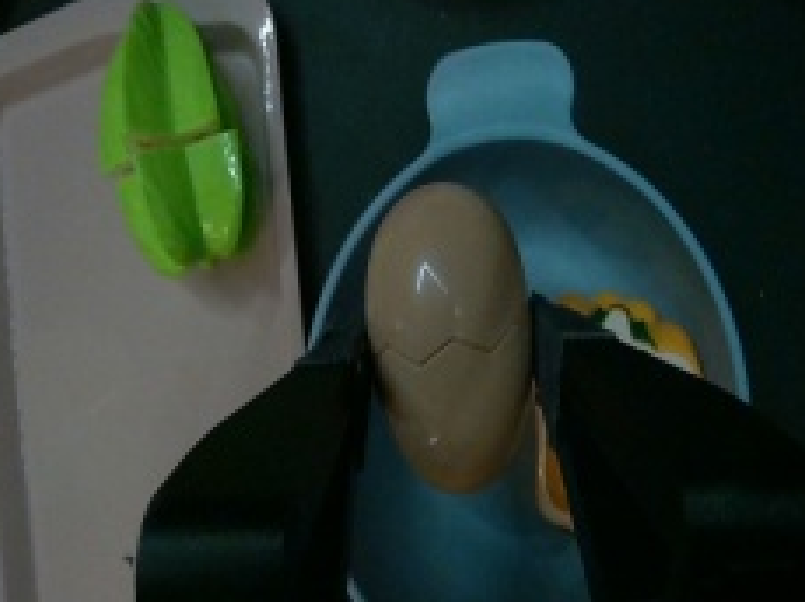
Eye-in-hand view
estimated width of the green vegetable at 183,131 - 4.1 cm
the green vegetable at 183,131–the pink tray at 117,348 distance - 8.7 cm
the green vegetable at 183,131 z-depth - 18.2 cm
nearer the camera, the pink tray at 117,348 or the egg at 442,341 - the egg
